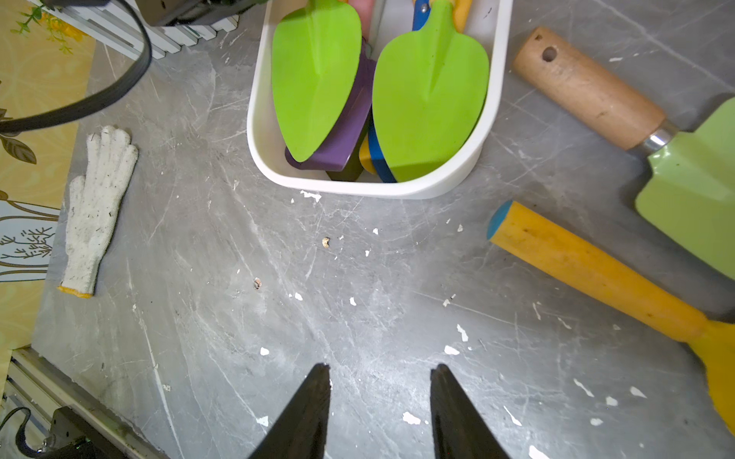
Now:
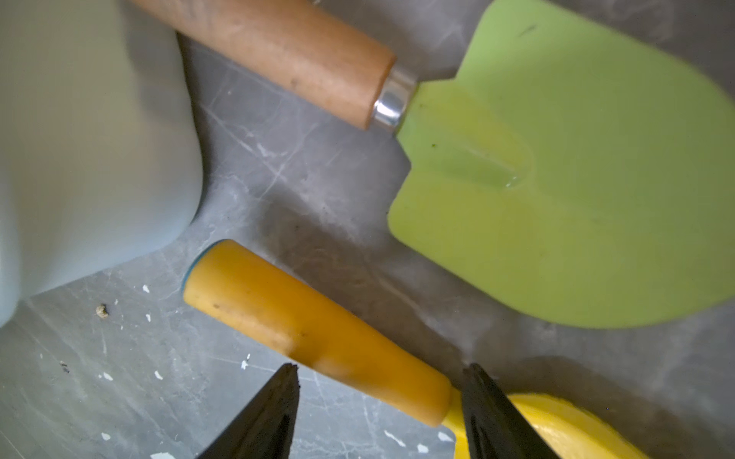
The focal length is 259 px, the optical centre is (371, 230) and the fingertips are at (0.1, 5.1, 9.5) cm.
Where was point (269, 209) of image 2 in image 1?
[514, 190]
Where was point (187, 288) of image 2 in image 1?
[504, 219]
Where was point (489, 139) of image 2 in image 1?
[717, 169]
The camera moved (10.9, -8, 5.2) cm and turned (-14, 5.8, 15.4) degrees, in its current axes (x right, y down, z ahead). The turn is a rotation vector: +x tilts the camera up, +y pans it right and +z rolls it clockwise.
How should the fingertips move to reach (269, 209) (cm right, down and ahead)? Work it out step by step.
Same point in image 1: (514, 190)
Lens distortion: small
With the camera's turn undone = (514, 190) rotated by (14, -5.8, -15.4) degrees = (468, 90)
Disparity in x = 468 - 269 = 199 px
Pixels from centre = 468 - 371 = 97 px
Depth = (focal length · move right - pixels from centre · move ahead) / disparity = (259 · 10.9 - 97 · 5.2) / 199 = (2823.1 - 504.4) / 199 = 2318.7 / 199 = 11.7 cm
Right of the camera = (x - centre x) · depth / focal length = (269 - 371) · 11.7 / 259 = -4.6 cm
Down from the camera = (y - centre y) · depth / focal length = (209 - 230) · 11.7 / 259 = -0.9 cm
Offset = (right, down, depth) - fingertips = (-4.6, -0.9, 11.7) - (0.1, 5.1, 9.5) = (-4.7, -6.0, 2.2) cm
If I closed now, would that point be between the fingertips? no
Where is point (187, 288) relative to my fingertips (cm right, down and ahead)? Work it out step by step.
Same point in image 1: (504, 219)
Lens distortion: small
With the camera's turn undone = (504, 219) rotated by (14, -5.8, -15.4) degrees = (463, 124)
Disparity in x = 463 - 187 = 276 px
Pixels from centre = 463 - 371 = 92 px
Depth = (focal length · move right - pixels from centre · move ahead) / disparity = (259 · 10.9 - 92 · 5.2) / 276 = (2823.1 - 478.4) / 276 = 2344.7 / 276 = 8.5 cm
Right of the camera = (x - centre x) · depth / focal length = (187 - 371) · 8.5 / 259 = -6.0 cm
Down from the camera = (y - centre y) · depth / focal length = (288 - 230) · 8.5 / 259 = 1.9 cm
Offset = (right, down, depth) - fingertips = (-6.0, 1.9, 8.5) - (0.1, 5.1, 9.5) = (-6.1, -3.2, -1.0) cm
If I closed now, would that point be between the fingertips? no
